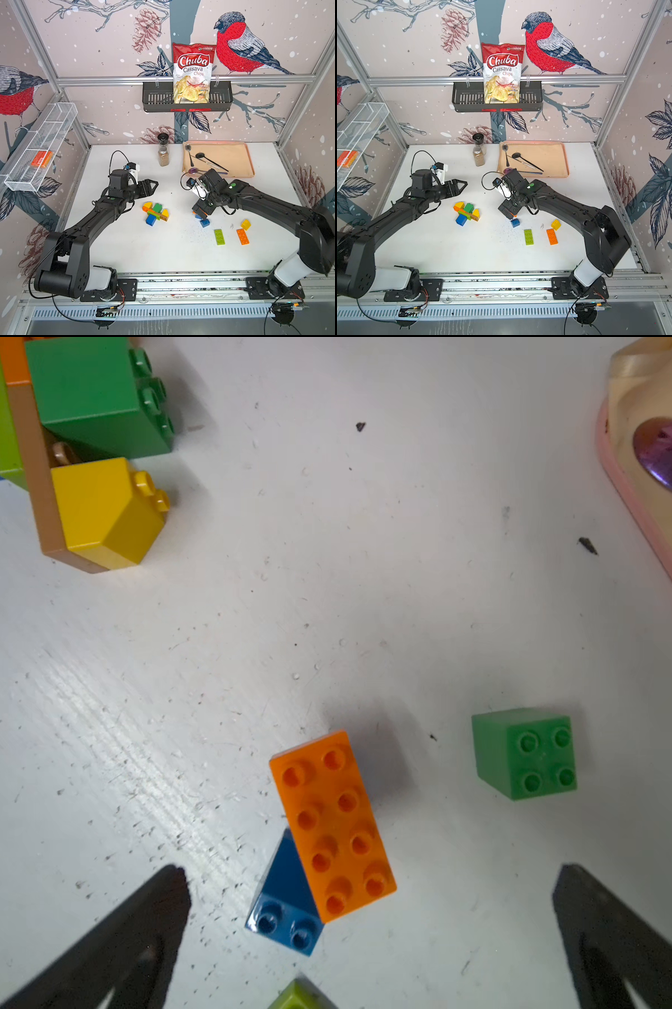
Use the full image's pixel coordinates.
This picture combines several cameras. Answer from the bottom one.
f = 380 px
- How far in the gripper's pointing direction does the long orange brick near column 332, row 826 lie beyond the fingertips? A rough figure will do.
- About 4 cm.
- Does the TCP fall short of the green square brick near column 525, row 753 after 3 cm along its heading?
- Yes.
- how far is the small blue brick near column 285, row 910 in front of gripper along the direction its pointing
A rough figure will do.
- Roughly 4 cm ahead of the tips.
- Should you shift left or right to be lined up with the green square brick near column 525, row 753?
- Confirmed: right.
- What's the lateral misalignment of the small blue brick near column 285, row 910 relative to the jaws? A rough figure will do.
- Approximately 4 cm left.
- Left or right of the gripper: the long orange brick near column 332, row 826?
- Left for the long orange brick near column 332, row 826.
